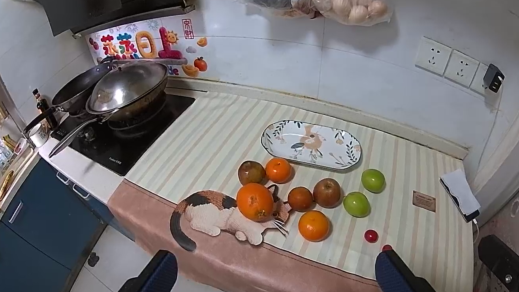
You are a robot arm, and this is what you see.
### Would it be a mistake to say the big orange @ (278, 170) is bigger than the plate @ (298, 141)? Answer in JSON.
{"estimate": "yes"}

### If you widened the canvas to add room next to the big orange @ (278, 170) on the side away from the wok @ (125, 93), which edge would you extend, left or right? Answer in JSON.
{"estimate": "right"}

### Explaining to a person looking back at the camera: is the big orange @ (278, 170) on their left or right relative to the wok? Answer in JSON.
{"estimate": "left"}

### Which of the plate @ (298, 141) or the big orange @ (278, 170) would leave more free room in a box after being packed? Answer in JSON.
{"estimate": "the big orange"}

